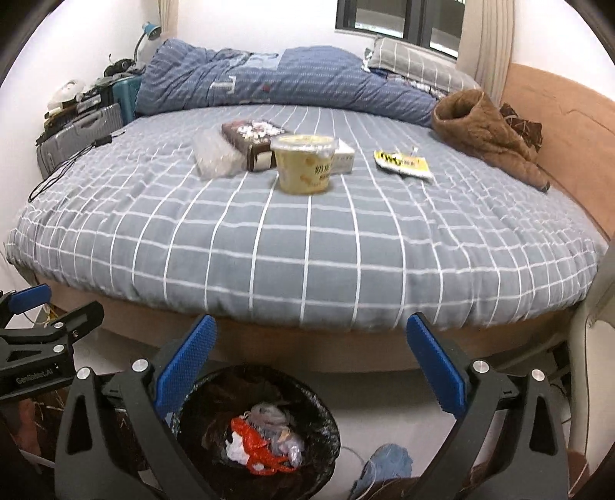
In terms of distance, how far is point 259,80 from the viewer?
0.78m

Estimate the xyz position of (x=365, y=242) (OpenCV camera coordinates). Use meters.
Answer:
(0.052, -0.008, 0.229)

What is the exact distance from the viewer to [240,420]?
46.3cm

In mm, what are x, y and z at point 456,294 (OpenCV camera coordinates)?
(154, 47, 218)

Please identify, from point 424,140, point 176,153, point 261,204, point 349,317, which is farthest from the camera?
point 424,140

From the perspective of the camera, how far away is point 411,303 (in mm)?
217

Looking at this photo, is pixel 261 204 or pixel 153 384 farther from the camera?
pixel 261 204

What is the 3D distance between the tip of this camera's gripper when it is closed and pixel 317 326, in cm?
9.9

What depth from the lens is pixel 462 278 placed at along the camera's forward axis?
22.1 cm

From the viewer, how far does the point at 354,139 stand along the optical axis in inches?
20.31

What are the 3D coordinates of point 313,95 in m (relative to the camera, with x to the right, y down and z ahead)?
(0.004, -0.640, 0.827)

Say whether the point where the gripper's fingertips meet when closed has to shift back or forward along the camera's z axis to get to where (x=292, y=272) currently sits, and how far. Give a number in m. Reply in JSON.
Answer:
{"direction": "forward", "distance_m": 0.084}

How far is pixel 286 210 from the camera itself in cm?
25.4

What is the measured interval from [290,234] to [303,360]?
0.21 meters

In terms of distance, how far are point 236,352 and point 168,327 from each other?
0.368ft

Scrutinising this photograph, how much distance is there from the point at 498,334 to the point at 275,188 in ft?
1.46

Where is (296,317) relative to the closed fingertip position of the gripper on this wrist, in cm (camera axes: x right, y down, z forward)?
(-1.6, 2.5, 8.5)

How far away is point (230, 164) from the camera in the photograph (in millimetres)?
318

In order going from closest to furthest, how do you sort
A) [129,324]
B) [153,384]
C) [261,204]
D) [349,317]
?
1. [153,384]
2. [349,317]
3. [261,204]
4. [129,324]

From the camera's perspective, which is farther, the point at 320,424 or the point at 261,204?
the point at 320,424

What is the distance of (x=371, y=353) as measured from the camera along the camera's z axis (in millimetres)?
309

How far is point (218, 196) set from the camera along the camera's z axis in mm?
277

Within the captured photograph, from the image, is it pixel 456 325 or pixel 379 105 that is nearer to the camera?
pixel 456 325

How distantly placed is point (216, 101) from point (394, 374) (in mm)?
1259

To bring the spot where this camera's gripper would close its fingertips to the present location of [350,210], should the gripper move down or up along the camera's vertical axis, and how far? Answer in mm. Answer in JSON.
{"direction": "up", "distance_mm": 81}

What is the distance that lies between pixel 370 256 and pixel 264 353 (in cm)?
21.5

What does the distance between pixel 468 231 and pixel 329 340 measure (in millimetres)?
233
